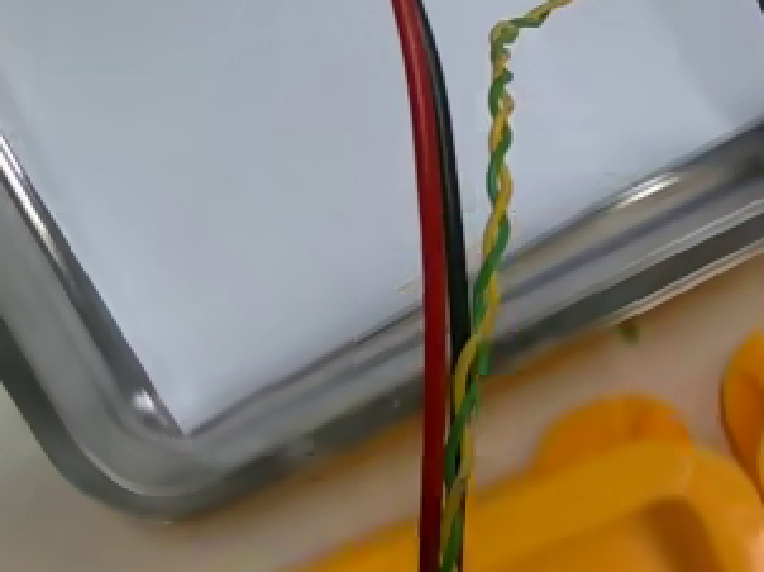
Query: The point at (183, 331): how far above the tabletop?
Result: 0.000 m
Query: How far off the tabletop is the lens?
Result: 0.299 m
